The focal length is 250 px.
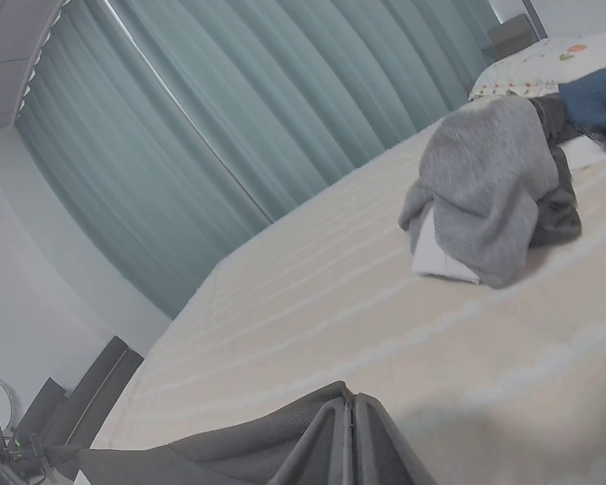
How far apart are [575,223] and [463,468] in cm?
22.6

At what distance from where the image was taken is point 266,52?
1.179 m

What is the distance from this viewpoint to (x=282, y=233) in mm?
956

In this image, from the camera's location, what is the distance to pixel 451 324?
18.6cm

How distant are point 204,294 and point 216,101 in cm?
105.5

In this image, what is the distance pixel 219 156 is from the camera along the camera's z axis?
1501 mm

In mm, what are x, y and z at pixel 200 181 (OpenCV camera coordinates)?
(-666, -400, 1618)

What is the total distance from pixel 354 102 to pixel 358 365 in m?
1.327

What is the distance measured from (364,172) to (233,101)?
0.913 m

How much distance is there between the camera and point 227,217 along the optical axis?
1.700 metres

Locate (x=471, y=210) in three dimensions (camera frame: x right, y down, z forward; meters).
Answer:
(0.142, -0.031, 0.188)

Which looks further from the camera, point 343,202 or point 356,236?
point 343,202

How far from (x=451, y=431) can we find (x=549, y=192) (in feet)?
0.743

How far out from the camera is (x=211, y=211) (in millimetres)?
1708

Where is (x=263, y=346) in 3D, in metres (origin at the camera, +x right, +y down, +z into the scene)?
(-0.064, 0.159, 0.375)

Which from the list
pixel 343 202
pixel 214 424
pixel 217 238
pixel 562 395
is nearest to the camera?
pixel 562 395

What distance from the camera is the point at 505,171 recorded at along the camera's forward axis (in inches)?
6.12

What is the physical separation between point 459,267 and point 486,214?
0.186 feet

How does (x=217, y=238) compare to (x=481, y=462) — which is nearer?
(x=481, y=462)

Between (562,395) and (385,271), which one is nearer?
(562,395)

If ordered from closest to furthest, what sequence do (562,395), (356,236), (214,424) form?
1. (562,395)
2. (214,424)
3. (356,236)

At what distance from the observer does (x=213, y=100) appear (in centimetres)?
135.2

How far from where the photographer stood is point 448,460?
4.12 inches
